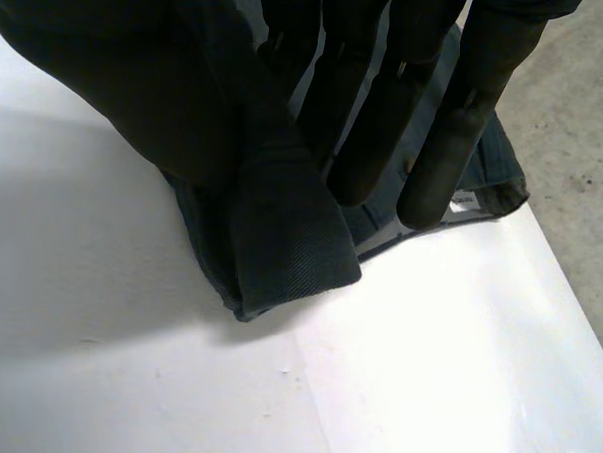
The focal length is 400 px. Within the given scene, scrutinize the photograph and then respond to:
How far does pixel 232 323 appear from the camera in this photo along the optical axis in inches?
5.69

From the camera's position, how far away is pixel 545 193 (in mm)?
576

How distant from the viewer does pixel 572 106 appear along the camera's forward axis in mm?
549

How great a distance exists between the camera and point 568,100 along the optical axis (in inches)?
21.73

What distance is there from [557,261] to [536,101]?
9.25 inches

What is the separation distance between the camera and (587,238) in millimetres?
543

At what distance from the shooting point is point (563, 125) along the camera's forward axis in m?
0.558

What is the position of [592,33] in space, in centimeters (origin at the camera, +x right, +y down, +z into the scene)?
(39.1, -26.1, 53.1)

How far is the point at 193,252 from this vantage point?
0.482 ft

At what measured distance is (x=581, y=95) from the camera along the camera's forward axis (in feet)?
1.779

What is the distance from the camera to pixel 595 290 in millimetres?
536

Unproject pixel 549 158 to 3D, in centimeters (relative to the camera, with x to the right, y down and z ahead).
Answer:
(35.7, -9.7, 57.1)

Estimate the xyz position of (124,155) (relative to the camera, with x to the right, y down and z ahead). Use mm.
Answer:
(-65, -26, 146)
